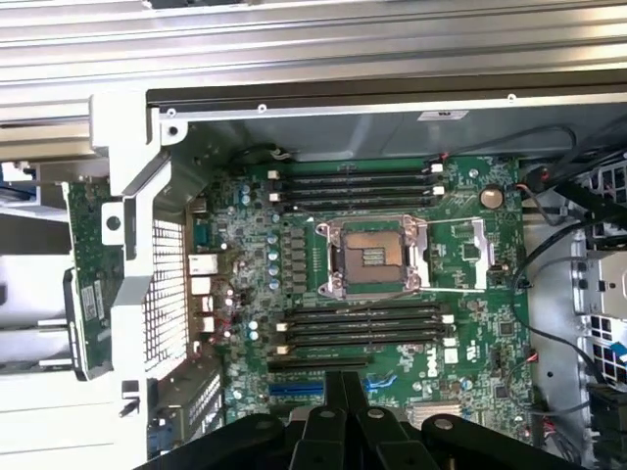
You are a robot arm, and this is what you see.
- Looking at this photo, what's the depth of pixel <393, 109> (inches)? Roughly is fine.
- The camera is 8 in from pixel <393, 109>.
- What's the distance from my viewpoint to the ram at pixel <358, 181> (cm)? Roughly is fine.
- Close to 36 cm.
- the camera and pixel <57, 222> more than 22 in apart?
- no
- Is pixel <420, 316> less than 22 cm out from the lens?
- no
